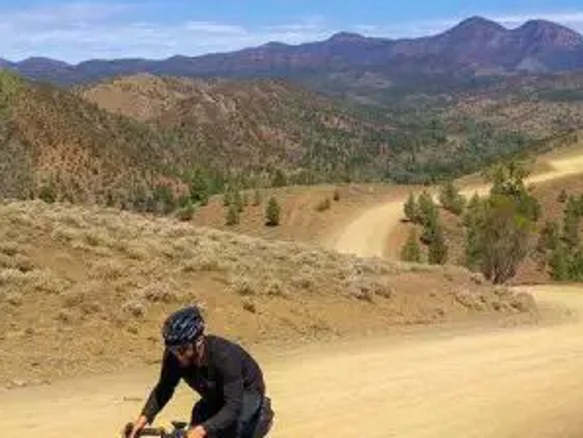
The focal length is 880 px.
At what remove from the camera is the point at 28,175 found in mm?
46545

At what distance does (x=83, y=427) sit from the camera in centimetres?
1165

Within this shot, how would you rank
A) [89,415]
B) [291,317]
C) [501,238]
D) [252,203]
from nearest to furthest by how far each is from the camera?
[89,415] < [291,317] < [501,238] < [252,203]

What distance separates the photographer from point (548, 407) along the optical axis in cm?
1398

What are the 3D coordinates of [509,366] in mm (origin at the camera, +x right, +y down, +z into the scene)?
(4293, 2899, 16934)

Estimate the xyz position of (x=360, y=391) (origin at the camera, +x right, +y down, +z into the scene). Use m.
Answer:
(1.12, 2.81, 14.08)

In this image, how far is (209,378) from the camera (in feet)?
24.1

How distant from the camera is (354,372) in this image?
15593 mm

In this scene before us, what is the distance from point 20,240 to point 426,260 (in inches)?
1252

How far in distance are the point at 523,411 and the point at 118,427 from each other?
631cm

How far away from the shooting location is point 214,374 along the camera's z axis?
732cm

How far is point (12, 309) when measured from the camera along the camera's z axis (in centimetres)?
1728

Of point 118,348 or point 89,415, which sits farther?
point 118,348

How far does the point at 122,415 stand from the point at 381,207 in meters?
57.1

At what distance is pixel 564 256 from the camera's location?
5031 centimetres

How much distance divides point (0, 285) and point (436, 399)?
9480mm

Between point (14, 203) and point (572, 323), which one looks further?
point (14, 203)

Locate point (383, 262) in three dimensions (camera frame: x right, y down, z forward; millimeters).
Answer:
(3139, 1477, 29640)

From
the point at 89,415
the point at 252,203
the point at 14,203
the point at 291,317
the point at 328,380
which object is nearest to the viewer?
the point at 89,415

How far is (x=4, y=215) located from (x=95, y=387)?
11.1 meters

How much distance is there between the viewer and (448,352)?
17984 mm

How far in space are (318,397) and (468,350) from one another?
227 inches

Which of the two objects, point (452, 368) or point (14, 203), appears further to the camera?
point (14, 203)
